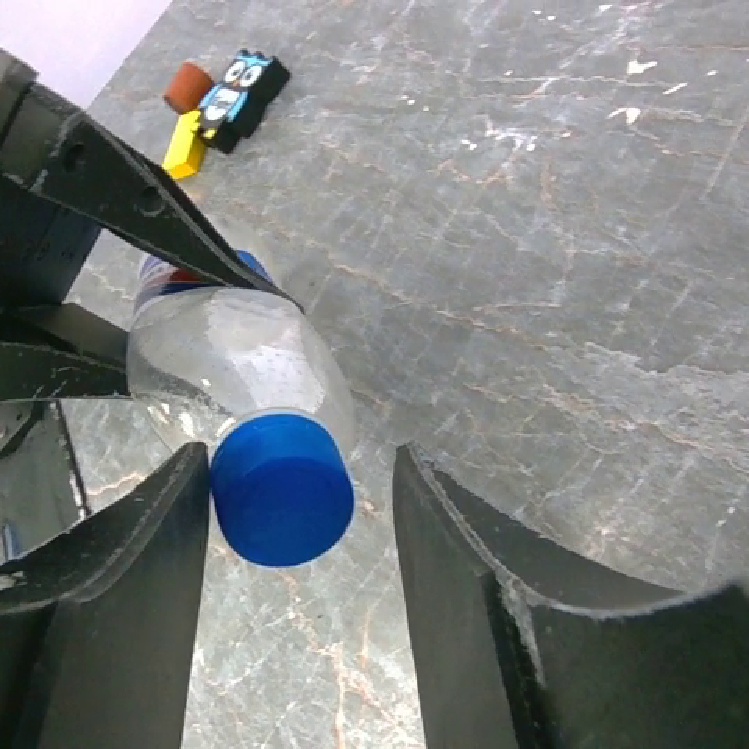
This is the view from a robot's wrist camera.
[request] Is the bottle within the 50 mm mark from the gripper's fingertips when measured in a straight line? (Y/N)
[reply] Y
[request] As the camera sees it, how much left or right, up or down, and forward or back does the bottle near (x=236, y=381) need to travel to get to the blue cap near (x=281, y=487)? Give it in mm.
[reply] 12 right, then 21 down, then 32 back
